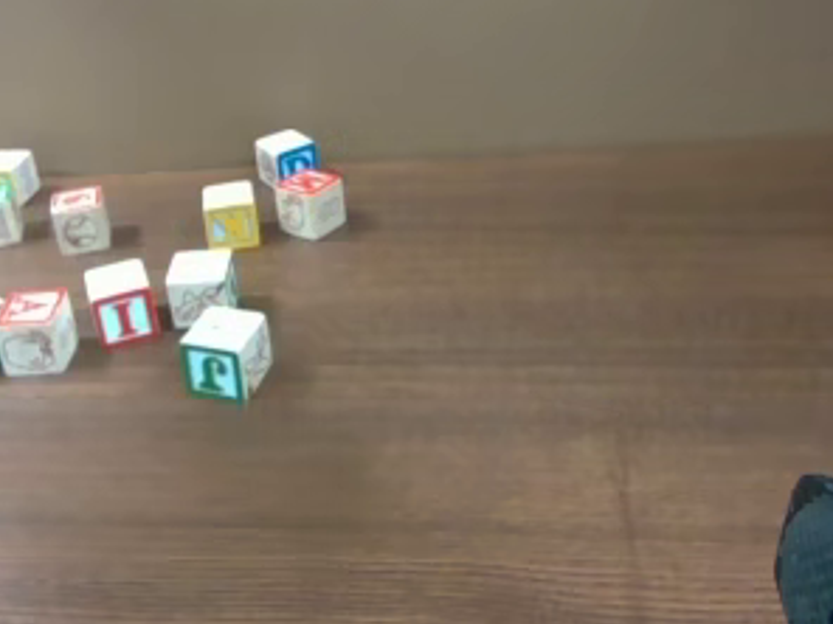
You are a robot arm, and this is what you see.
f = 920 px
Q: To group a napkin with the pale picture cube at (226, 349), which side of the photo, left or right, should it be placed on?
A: left
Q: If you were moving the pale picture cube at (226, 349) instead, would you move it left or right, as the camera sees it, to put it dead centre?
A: right
